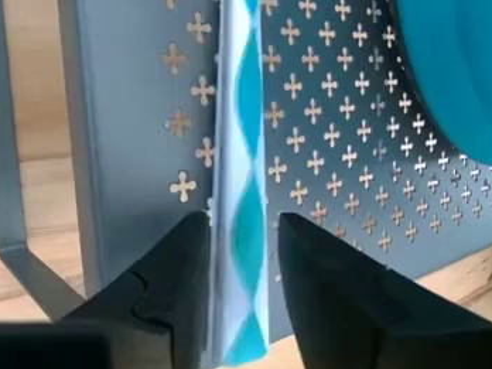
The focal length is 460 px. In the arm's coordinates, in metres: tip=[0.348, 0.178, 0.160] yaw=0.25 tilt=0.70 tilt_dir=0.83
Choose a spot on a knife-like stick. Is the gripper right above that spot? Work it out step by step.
Knife-like stick: pixel (241, 167)
Where the gripper would land: (236, 235)
Offset right in the picture: about 0.002 m
Offset up in the picture: about 0.016 m
Picture right, in the arm's axes = (cos(yaw), sin(yaw)) = (cos(0.25), sin(0.25)) = (0.969, 0.247)
Picture up, in the arm's axes = (-sin(yaw), cos(yaw)) = (-0.247, 0.969)
Move = offset right * picture right + offset up * picture up = 0.002 * (0.969, 0.247) + 0.016 * (-0.247, 0.969) = (-0.002, 0.016) m
Target = tip + move = (0.348, 0.178) + (-0.002, 0.016) = (0.346, 0.194) m
Length of the move = sqrt((-0.002)^2 + 0.016^2) = 0.016 m
Lined up (within 0.02 m)? 0.016 < 0.02, so yes
